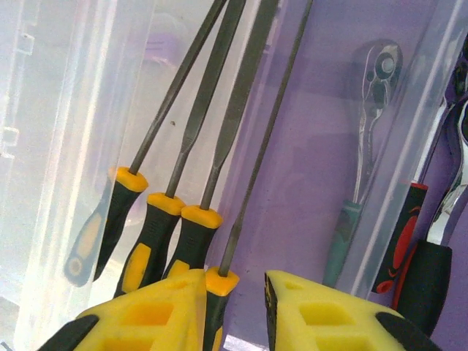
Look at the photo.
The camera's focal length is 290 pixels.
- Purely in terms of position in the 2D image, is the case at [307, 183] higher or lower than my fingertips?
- Higher
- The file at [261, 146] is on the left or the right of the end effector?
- Right
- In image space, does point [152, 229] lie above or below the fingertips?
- Above
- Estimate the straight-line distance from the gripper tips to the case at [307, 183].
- 10.6 cm
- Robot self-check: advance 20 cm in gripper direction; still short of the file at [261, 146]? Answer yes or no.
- No
